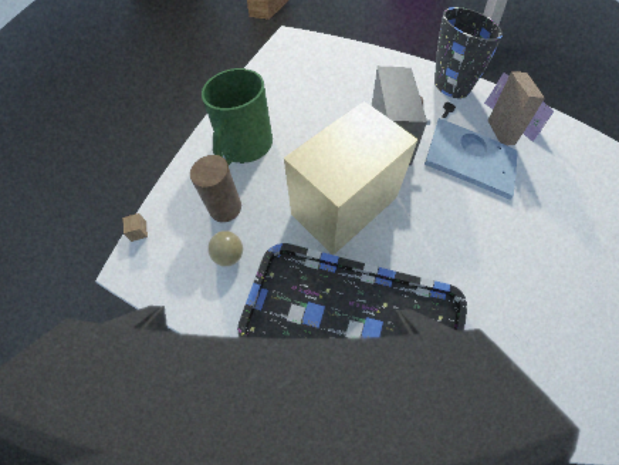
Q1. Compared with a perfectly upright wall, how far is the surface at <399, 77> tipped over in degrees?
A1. 90

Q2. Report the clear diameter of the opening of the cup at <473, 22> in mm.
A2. 87

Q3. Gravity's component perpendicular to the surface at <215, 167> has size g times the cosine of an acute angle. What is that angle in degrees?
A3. 0

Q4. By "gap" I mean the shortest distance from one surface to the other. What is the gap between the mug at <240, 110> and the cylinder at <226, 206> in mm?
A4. 12

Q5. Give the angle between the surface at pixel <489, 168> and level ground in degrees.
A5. 0

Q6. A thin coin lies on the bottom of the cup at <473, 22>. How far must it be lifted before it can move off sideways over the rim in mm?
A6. 126

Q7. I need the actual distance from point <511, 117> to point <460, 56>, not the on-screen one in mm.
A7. 114

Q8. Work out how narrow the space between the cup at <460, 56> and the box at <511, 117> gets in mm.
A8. 43

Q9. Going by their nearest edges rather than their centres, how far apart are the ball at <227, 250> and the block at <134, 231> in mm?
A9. 94

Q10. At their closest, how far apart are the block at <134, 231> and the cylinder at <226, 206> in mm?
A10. 86

